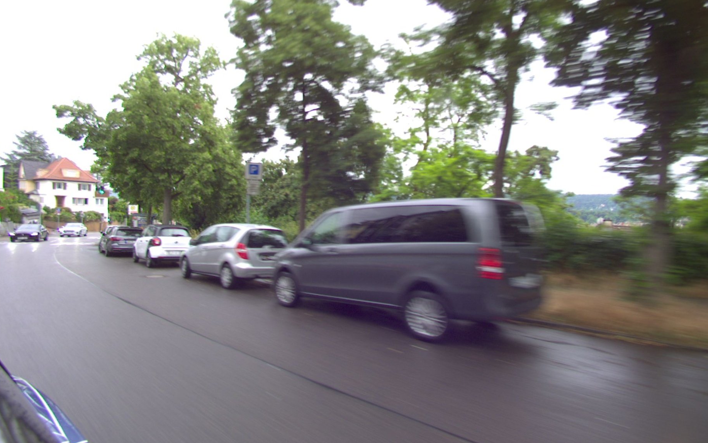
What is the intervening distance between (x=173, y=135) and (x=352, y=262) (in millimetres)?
21089

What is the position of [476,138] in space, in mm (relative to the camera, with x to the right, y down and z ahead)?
(7497, -4927, 23428)

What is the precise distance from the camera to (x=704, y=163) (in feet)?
40.5

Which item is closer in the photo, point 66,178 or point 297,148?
point 297,148

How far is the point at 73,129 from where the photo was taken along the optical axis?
20785 mm

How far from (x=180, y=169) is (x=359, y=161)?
15.2m

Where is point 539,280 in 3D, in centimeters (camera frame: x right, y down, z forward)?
(248, 76, 515)

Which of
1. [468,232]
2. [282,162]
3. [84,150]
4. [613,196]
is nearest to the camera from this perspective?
[468,232]

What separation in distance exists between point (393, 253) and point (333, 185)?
19.0 feet

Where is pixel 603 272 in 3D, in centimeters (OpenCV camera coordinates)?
(628, 125, 971)

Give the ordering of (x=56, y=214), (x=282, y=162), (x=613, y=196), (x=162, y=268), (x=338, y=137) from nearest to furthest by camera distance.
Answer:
(x=338, y=137), (x=162, y=268), (x=613, y=196), (x=282, y=162), (x=56, y=214)

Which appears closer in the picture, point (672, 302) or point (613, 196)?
point (672, 302)

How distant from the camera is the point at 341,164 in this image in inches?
398

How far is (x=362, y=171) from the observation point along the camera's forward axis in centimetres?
1158

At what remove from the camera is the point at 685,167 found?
5606 mm

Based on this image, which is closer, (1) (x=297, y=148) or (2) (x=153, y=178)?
(1) (x=297, y=148)

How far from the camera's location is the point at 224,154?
22.3 meters

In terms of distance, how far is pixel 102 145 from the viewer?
68.5ft

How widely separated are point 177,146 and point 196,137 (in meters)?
1.29

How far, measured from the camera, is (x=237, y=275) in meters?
9.02

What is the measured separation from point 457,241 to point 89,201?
299 feet

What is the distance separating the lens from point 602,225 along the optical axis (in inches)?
399

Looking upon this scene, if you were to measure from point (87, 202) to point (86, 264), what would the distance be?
3059 inches
